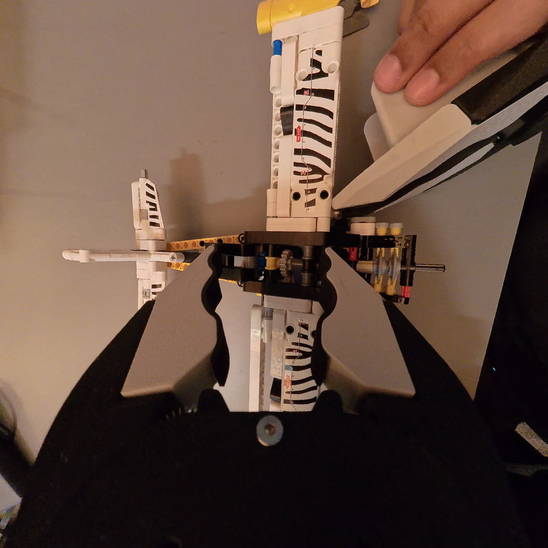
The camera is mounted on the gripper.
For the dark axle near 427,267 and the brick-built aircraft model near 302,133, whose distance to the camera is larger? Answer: the dark axle
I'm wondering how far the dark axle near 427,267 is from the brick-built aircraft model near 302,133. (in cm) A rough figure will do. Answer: 11cm
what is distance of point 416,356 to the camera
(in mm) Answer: 71mm
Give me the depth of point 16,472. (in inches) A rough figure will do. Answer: 10in
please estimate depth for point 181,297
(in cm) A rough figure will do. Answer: 9cm
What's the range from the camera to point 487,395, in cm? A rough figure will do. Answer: 29cm
